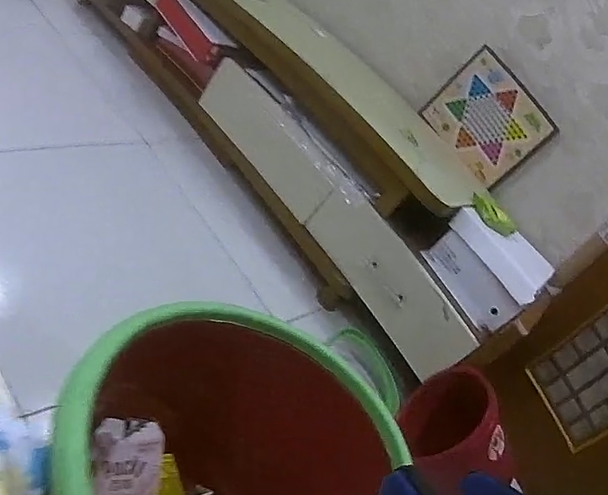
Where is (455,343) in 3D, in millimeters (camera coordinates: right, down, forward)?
(329, 191, 1063)

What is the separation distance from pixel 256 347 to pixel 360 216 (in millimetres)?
822

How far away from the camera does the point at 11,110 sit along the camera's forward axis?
1.078 metres

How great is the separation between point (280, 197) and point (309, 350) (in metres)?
0.940

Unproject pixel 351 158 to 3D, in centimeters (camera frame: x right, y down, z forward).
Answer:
(11.5, -20.4, 119.0)

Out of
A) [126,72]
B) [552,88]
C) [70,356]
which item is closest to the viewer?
[70,356]

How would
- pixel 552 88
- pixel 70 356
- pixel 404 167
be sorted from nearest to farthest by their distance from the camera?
pixel 70 356, pixel 404 167, pixel 552 88

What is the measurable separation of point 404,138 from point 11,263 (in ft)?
2.885

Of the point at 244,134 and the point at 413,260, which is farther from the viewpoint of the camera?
the point at 244,134

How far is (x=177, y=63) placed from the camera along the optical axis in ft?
4.767

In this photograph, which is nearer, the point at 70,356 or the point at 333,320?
the point at 70,356

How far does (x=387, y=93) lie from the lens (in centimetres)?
138.1

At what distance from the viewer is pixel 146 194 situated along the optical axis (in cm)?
114.2

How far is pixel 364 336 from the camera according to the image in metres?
1.197

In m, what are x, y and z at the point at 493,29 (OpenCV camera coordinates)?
(0.545, -0.598, 1.265)

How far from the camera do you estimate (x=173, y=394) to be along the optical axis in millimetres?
381

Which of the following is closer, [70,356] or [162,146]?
[70,356]

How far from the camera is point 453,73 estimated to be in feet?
4.472

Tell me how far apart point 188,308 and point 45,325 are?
1.870ft

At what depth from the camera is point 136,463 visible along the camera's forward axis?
0.362 meters

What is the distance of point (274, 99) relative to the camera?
1.258 meters

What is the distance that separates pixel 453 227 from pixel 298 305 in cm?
39.7

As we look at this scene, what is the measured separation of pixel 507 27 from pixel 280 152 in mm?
725
